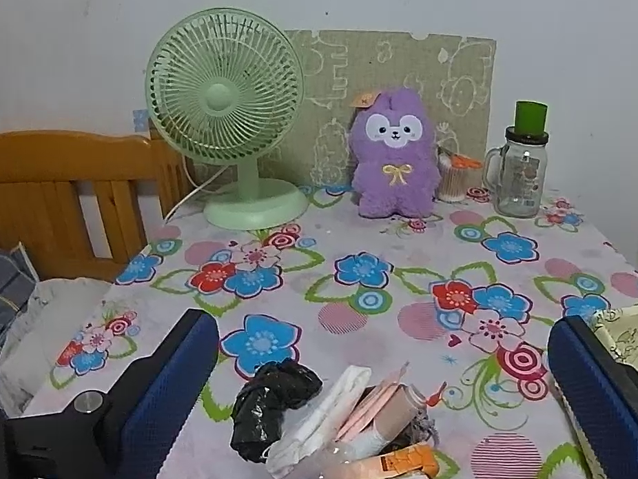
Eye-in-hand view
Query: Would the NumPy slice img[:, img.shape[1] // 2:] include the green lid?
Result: yes
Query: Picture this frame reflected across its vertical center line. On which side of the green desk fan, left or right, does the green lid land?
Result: left
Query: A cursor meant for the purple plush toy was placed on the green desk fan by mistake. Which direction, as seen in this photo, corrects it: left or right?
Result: right
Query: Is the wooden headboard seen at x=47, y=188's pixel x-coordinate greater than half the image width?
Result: no
